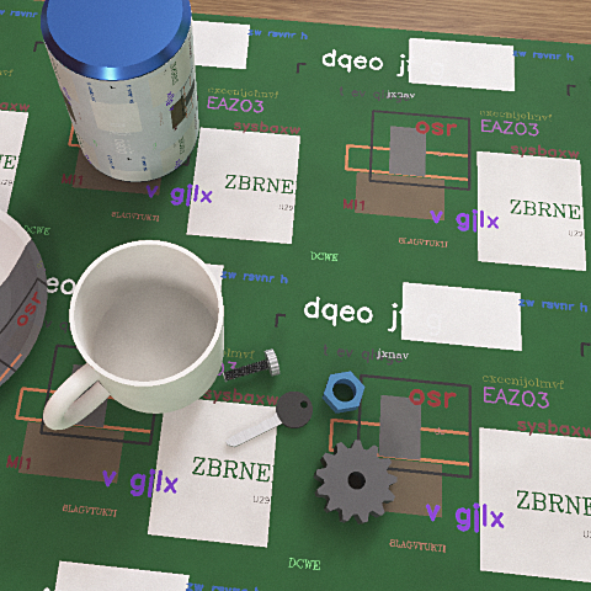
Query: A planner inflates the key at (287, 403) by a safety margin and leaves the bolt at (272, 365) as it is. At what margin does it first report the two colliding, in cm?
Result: 1.1
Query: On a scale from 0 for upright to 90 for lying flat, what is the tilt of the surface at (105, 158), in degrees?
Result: 0
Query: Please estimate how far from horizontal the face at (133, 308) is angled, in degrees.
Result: 0
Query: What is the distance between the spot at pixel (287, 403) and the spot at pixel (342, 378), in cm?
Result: 3.2
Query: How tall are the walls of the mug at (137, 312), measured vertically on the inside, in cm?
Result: 5.8
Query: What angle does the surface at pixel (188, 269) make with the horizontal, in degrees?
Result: 90
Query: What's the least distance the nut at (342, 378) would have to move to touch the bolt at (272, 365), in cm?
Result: 2.6
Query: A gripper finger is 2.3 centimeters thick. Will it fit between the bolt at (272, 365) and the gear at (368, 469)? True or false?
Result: true
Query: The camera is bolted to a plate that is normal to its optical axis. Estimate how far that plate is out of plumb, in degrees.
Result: 70
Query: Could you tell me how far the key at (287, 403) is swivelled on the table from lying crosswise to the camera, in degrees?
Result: 37
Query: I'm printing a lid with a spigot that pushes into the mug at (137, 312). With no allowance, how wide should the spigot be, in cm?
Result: 7.0
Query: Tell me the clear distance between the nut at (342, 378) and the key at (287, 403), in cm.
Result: 0.7
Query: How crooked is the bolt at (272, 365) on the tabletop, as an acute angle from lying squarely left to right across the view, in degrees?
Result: 19
